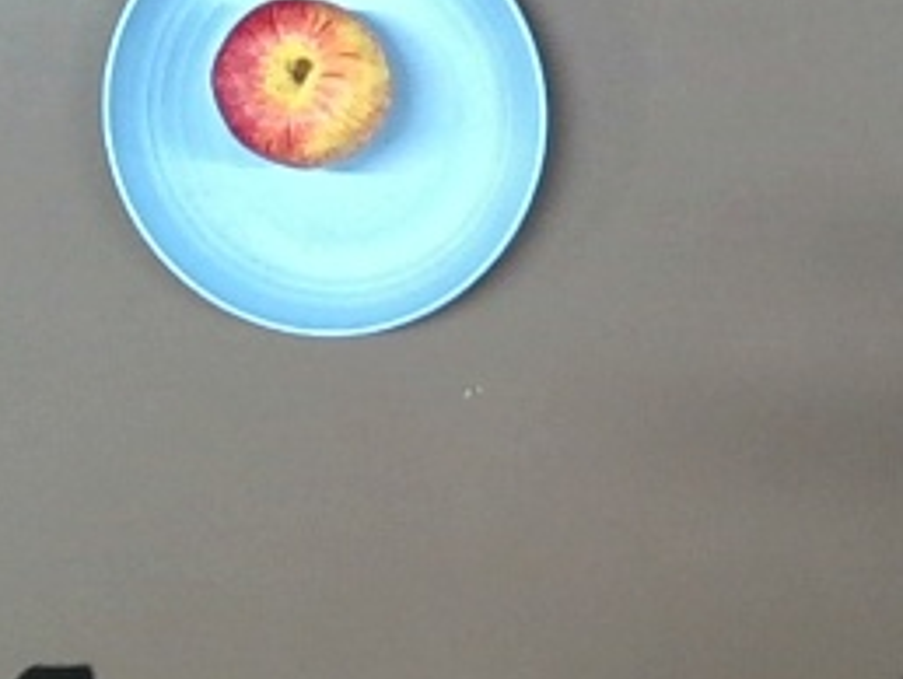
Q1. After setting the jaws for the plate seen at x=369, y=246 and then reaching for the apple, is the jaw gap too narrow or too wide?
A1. too wide

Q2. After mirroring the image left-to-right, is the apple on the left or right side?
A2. right

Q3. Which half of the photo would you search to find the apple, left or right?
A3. left

